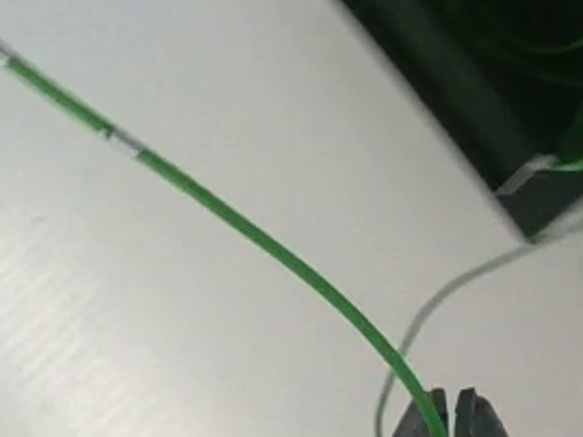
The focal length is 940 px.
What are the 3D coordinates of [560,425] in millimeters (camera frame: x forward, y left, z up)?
(273, -82, -63)

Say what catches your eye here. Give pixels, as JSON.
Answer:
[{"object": "thin green cable", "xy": [187, 189]}]

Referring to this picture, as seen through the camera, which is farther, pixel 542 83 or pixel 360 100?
pixel 360 100

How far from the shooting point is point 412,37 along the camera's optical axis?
24.8cm

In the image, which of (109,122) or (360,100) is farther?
(109,122)

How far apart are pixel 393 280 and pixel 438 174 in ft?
0.117

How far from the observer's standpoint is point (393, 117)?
0.952 feet

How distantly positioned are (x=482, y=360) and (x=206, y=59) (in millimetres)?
127

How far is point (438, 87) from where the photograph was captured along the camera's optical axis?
0.250 meters

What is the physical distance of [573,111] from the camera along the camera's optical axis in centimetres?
24.4

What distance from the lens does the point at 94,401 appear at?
315mm

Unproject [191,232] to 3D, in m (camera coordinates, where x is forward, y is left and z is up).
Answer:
(0.307, 0.030, -0.005)

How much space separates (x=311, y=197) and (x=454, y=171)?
4.5 centimetres

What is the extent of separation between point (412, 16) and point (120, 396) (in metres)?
0.155

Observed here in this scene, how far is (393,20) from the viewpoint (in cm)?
25.1

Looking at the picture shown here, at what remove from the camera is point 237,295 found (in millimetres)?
303

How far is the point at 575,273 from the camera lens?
27.3 centimetres

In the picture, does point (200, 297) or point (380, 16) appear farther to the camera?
point (200, 297)
